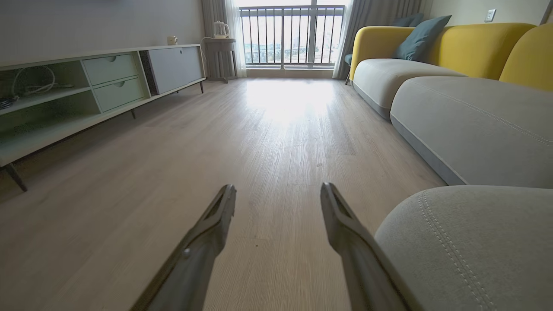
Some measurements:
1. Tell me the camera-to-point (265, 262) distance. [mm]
592
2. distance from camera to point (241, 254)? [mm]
616
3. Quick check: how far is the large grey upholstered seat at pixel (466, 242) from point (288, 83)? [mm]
2908
